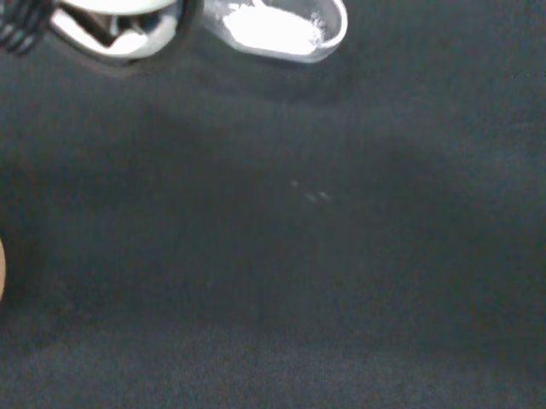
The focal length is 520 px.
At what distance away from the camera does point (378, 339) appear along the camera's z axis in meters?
0.213

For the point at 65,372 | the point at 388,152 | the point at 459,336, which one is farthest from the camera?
the point at 388,152

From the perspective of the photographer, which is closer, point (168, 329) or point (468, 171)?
point (168, 329)

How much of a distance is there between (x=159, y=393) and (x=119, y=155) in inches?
3.89

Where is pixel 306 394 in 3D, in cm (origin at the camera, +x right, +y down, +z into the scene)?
(1.2, 7.4, 20.4)

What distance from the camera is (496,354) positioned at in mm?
217

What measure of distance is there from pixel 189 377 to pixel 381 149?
12.8 cm

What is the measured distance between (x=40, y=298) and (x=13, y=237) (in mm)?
28

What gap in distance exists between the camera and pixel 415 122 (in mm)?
244

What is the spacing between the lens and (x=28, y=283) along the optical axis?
205 millimetres

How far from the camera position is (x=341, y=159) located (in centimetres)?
23.5

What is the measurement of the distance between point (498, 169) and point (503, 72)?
53 millimetres

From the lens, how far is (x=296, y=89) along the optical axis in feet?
0.796

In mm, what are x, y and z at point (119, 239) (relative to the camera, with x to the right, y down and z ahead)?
(-64, 14, 213)

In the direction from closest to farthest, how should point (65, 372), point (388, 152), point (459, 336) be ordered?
point (65, 372) < point (459, 336) < point (388, 152)

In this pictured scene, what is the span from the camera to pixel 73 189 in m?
0.218

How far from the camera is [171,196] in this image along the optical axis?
22.1 centimetres

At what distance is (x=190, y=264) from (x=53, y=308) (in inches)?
2.14

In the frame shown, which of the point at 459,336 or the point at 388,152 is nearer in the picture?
the point at 459,336

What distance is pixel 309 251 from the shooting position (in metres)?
0.221

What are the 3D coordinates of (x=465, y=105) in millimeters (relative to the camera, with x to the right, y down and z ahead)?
(90, -48, 250)

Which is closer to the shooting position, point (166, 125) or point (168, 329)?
point (168, 329)

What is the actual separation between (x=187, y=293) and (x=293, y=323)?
0.146 ft
